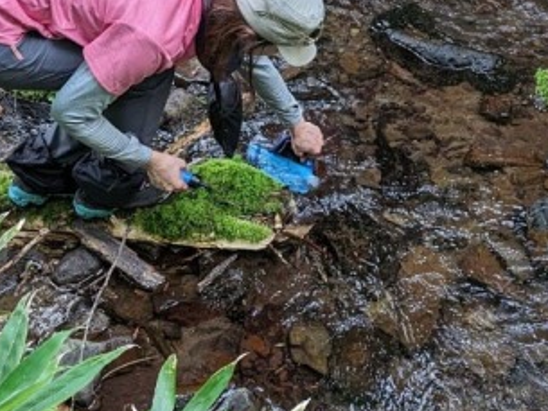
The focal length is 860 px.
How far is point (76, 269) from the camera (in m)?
4.129
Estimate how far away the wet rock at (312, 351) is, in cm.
391.2
